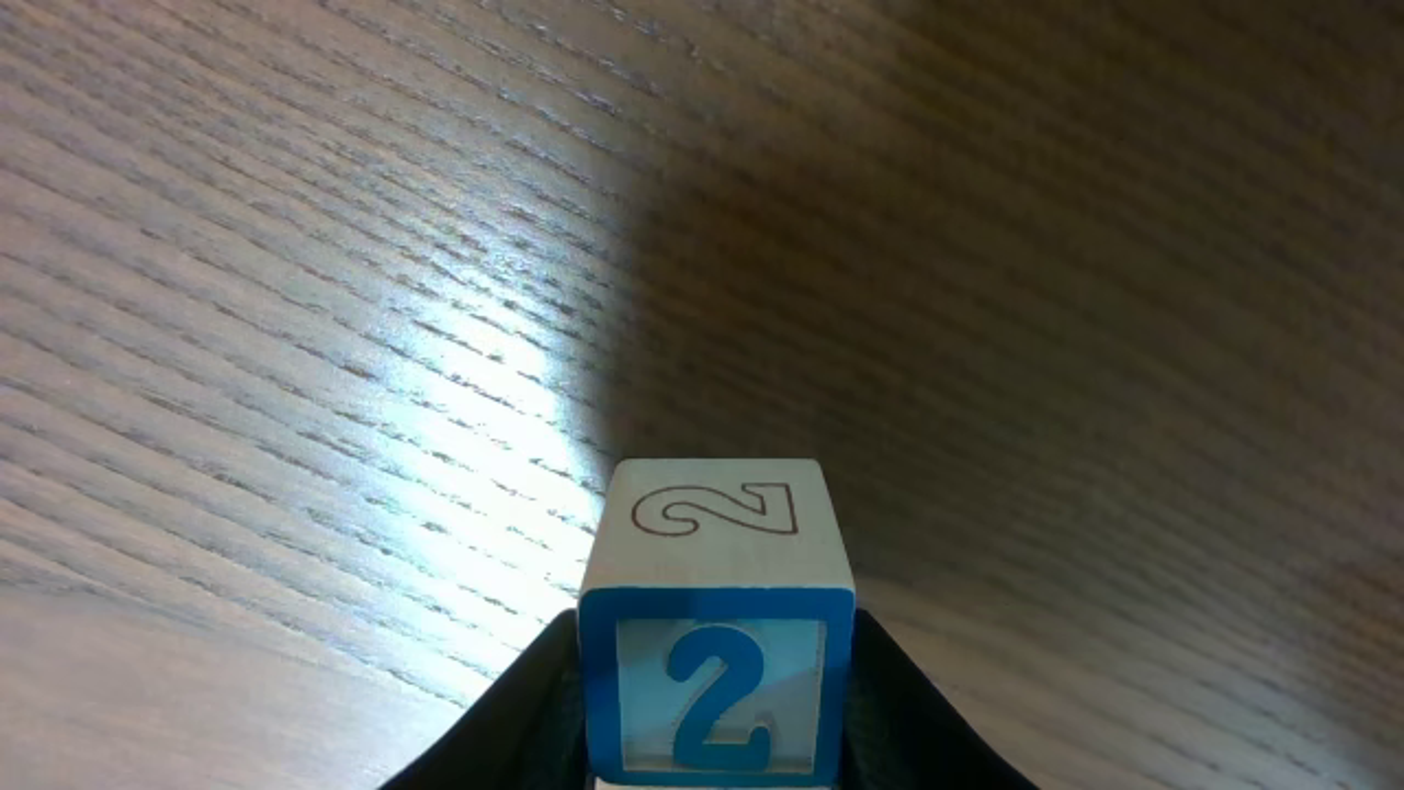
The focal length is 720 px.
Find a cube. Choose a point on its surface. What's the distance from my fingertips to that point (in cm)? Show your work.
Where the fingertips would meet: at (699, 648), depth ≈ 9.5 cm
Cube: at (718, 602), depth ≈ 7.5 cm
Forward = object depth - fingertip depth = 7.5 - 9.5 = -2.0 cm
Right of the fingertips ≈ 0.2 cm
Down from the fingertips ≈ -1.2 cm
Distance = √(forward² + right² + down²) = √((-2.0)² + 0.2² + (-1.2)²) = 2.3 cm
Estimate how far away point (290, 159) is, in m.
0.090
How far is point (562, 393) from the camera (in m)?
0.101
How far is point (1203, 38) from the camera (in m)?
0.084
